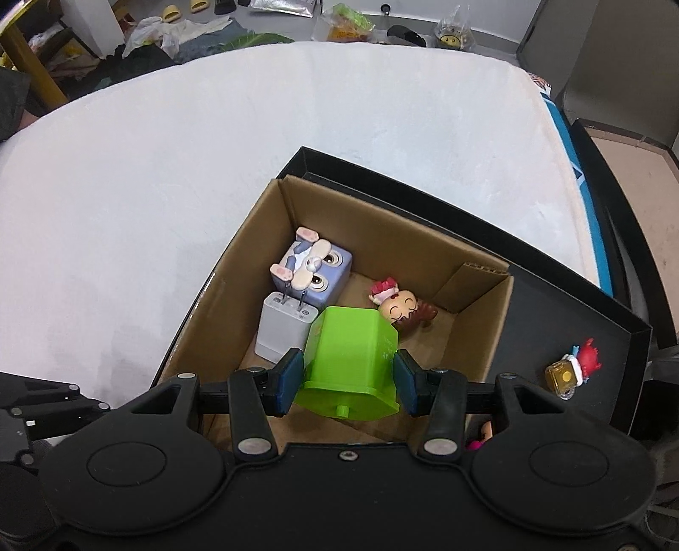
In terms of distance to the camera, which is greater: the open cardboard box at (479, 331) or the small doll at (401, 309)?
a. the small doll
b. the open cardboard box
a
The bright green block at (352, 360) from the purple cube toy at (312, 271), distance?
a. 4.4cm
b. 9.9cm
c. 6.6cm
b
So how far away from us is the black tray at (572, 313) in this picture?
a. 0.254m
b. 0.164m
a
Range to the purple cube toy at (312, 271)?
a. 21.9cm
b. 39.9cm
a
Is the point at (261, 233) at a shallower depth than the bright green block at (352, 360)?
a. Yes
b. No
b
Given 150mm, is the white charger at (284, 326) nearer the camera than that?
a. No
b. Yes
a
